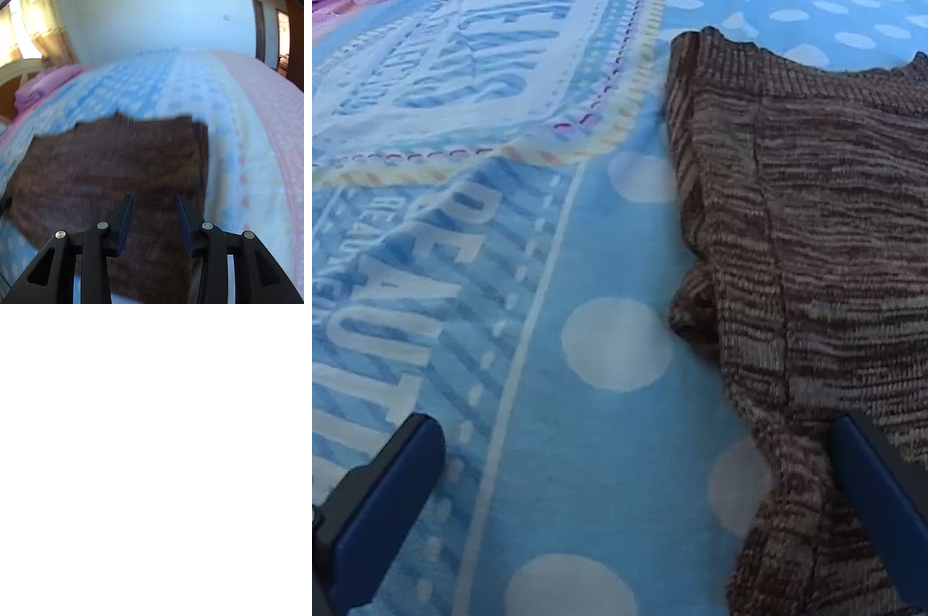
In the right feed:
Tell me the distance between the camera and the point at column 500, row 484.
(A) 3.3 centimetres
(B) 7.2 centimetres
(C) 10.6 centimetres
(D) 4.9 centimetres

C

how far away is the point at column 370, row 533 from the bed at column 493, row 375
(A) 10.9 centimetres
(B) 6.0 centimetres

B

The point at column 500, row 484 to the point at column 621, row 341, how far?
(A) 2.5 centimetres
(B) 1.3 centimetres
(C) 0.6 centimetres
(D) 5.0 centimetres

D

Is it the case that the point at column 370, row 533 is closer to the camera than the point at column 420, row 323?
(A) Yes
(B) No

A

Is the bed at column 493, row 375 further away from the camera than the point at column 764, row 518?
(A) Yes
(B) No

A

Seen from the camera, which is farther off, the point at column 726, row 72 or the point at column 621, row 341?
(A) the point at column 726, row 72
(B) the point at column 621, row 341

A

